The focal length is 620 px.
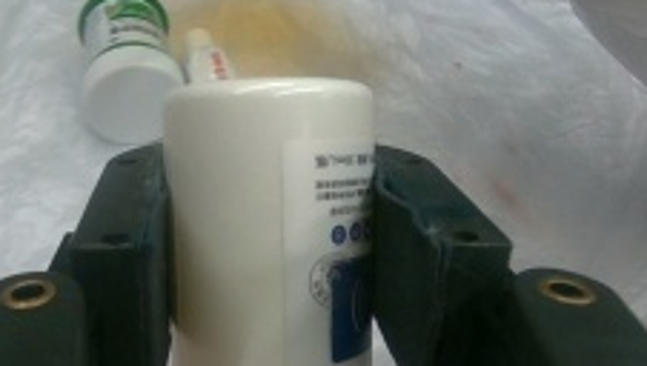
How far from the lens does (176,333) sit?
3.81 inches

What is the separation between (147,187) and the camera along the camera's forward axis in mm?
92

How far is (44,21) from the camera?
0.279m

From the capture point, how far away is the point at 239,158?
0.290 ft

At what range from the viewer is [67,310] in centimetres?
6.8

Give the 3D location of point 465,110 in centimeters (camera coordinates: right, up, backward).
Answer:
(6.5, 3.4, -31.1)

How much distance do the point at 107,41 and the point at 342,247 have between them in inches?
6.99

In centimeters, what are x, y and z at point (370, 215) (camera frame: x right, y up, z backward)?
(0.7, -0.5, -9.8)

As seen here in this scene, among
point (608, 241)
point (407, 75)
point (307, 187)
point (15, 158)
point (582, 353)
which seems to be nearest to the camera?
point (582, 353)

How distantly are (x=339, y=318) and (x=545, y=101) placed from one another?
0.265 meters

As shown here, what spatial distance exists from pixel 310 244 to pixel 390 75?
0.763ft

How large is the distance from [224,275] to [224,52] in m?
0.220

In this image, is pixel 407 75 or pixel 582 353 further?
pixel 407 75

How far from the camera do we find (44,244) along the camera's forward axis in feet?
0.676

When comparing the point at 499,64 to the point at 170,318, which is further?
the point at 499,64

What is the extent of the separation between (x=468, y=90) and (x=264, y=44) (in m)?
0.102

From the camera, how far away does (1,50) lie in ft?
0.856

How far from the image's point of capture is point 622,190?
0.981ft

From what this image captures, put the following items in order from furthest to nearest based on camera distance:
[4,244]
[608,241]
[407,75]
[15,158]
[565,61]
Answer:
[565,61], [407,75], [608,241], [15,158], [4,244]

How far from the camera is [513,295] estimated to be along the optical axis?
7.7 centimetres

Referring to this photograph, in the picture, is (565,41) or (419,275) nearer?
(419,275)

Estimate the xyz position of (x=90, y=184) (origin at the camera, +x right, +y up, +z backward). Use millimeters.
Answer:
(-88, 0, -227)
